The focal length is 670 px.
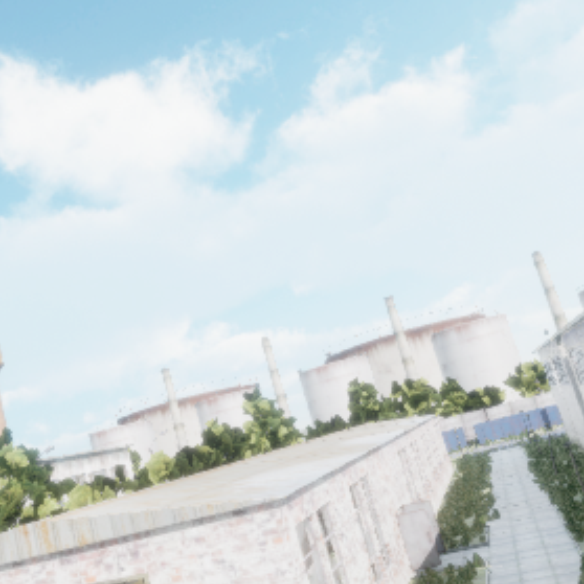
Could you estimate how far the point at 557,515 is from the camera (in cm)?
3029

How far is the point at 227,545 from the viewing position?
14.3 metres

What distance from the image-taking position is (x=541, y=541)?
2645cm

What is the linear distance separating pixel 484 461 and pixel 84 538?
48.5m

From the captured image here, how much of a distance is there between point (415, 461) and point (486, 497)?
16.2 ft

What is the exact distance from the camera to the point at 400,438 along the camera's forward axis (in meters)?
34.8

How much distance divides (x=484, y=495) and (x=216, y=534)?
93.4 feet

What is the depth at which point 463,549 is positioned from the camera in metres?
28.0

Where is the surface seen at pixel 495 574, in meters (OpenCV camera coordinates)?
(6.80, 9.78, 23.27)

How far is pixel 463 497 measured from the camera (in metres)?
40.7

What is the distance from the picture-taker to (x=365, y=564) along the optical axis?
1957cm

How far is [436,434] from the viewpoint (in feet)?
179

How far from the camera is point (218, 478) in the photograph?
21.2 m

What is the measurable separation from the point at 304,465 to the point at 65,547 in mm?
8629

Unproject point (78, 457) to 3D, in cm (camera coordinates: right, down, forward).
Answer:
(-2143, 1669, 6405)

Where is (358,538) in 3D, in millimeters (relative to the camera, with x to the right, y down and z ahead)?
(1879, 7414, 19815)

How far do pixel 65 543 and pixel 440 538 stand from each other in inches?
708
